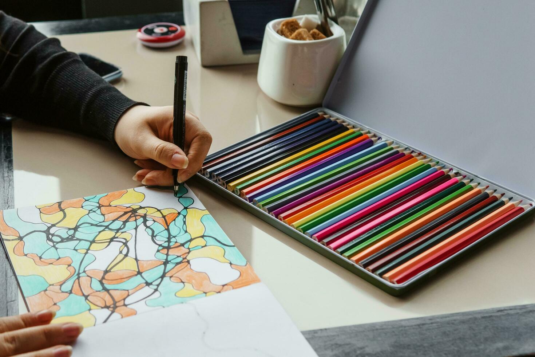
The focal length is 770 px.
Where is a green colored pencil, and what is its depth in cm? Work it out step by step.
Location: (324, 177)
Opposite edges: (258, 206), (396, 147)
Size in pixels = sqrt((396 - 258)**2 + (206 - 147)**2) = 150 px
True size ~ 15.4 cm
Depth = focal length * true size / size in pixels = 770 * 15.4 / 150 = 79.1 cm
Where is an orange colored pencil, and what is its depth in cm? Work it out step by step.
Location: (349, 190)
Opposite edges: (285, 222), (428, 159)
Size in pixels = sqrt((428 - 285)**2 + (222 - 159)**2) = 156 px
True size ~ 15.4 cm
Depth = focal length * true size / size in pixels = 770 * 15.4 / 156 = 76.0 cm
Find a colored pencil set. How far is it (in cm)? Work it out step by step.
Location: (363, 195)
Opposite edges: (210, 155), (502, 224)
Size in pixels = sqrt((502 - 210)**2 + (224 - 155)**2) = 300 px
True size ~ 29.7 cm
Depth = focal length * true size / size in pixels = 770 * 29.7 / 300 = 76.2 cm
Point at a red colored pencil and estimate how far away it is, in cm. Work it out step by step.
Location: (457, 246)
Opposite edges: (392, 282), (530, 205)
Size in pixels = sqrt((530 - 392)**2 + (282 - 205)**2) = 158 px
True size ~ 14.2 cm
Depth = focal length * true size / size in pixels = 770 * 14.2 / 158 = 69.2 cm
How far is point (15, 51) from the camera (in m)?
0.942
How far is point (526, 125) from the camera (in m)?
0.758
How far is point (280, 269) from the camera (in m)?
0.695
